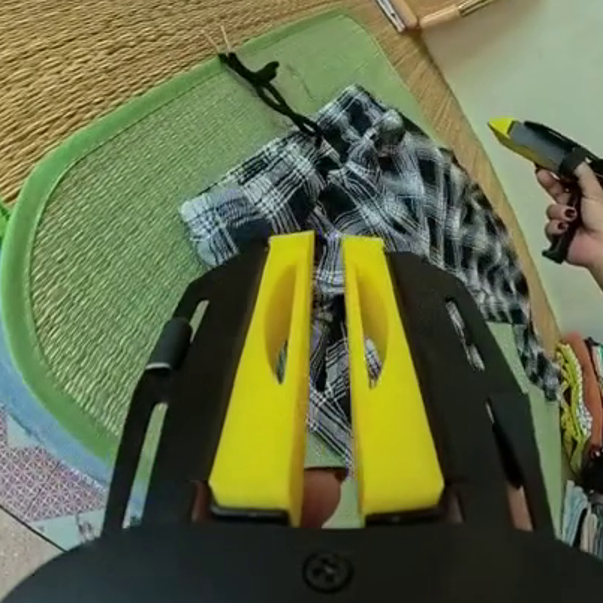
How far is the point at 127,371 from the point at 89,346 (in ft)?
0.10

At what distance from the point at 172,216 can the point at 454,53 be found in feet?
3.43

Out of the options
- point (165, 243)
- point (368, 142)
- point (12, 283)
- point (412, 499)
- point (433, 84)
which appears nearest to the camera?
point (412, 499)

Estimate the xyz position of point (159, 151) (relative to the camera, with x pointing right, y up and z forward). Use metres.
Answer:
(-0.110, 0.111, 0.297)

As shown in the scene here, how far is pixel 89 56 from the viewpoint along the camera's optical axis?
0.26 meters

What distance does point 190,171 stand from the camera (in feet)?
1.04

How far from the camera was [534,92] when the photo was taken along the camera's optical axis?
955 millimetres

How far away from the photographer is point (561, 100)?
3.076 feet

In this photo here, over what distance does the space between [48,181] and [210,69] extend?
0.21m

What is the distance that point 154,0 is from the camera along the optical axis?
32.1 cm

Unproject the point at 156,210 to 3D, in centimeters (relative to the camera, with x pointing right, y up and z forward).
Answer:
(-10.4, 6.3, 28.6)

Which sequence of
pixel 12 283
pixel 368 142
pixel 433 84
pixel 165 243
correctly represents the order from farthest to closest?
pixel 433 84 → pixel 368 142 → pixel 165 243 → pixel 12 283

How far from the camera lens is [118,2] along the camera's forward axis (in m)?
0.29

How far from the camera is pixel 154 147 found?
0.29 metres

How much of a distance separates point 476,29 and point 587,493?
153.9cm

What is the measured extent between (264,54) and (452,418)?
0.48 metres

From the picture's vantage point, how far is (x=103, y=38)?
0.897ft

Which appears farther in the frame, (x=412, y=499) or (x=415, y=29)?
(x=415, y=29)

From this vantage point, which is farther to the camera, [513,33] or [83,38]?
[513,33]

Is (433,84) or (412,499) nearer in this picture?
(412,499)

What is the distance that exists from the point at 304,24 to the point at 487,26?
2.240 feet

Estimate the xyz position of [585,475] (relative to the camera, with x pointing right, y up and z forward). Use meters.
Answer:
(0.966, -0.633, 1.197)

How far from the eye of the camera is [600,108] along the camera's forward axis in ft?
2.96
